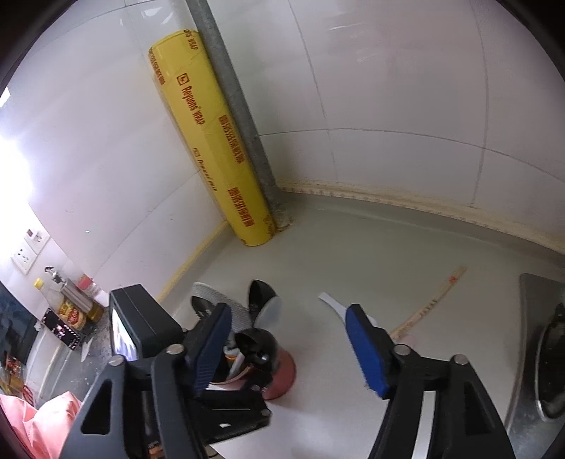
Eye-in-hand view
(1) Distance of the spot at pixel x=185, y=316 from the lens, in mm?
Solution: Roughly 396 millimeters.
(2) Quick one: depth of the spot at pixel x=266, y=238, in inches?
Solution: Roughly 19.0 inches.
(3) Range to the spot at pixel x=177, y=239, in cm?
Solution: Roughly 40.4 centimeters.
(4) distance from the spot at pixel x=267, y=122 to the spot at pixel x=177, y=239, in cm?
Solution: Roughly 32.1 centimeters.
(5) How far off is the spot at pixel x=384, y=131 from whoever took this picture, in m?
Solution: Roughly 0.319 meters.
